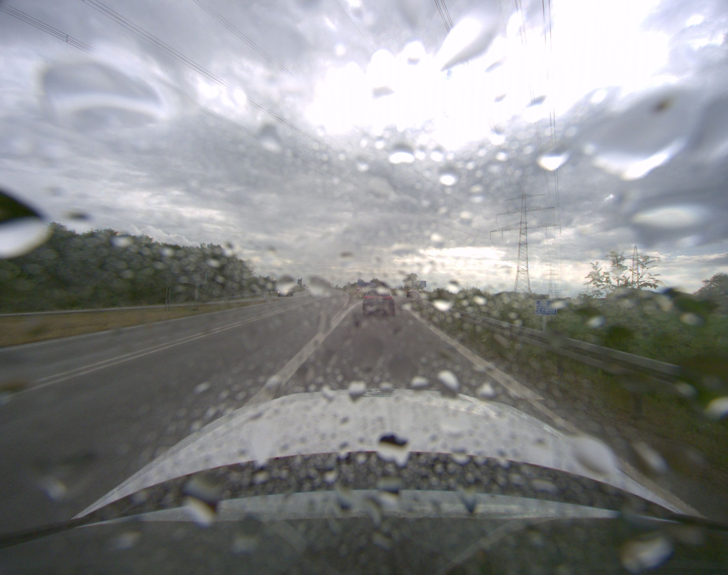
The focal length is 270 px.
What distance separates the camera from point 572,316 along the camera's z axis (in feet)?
23.5

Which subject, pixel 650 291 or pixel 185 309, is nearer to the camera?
pixel 650 291

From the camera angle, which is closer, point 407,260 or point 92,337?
point 92,337

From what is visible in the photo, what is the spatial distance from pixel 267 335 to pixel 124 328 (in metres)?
6.56

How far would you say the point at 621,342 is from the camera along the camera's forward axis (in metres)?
6.40

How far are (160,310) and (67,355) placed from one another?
1424 cm

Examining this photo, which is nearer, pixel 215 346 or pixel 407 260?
pixel 215 346

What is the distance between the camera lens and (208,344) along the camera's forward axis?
285 inches

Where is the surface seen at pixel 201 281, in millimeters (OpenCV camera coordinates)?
(-11943, -320, 19430)

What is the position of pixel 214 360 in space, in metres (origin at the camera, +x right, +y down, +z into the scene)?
(-3.20, 1.53, 5.64)

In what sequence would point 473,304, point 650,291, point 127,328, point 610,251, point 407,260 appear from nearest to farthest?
point 650,291 < point 610,251 < point 127,328 < point 473,304 < point 407,260

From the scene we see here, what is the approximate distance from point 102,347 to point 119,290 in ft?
135

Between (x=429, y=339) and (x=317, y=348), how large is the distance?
3.30 m

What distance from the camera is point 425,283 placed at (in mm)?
36060

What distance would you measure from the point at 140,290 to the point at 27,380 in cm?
4586

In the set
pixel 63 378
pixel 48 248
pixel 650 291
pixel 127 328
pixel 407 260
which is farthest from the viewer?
pixel 48 248

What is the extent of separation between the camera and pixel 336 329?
9659mm

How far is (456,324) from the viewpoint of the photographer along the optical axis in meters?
11.3

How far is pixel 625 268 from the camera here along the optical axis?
7068mm

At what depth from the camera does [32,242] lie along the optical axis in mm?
73804

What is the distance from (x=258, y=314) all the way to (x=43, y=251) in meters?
104

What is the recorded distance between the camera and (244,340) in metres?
7.74

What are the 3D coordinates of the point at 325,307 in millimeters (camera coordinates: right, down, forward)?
(-3335, 1574, 20578)
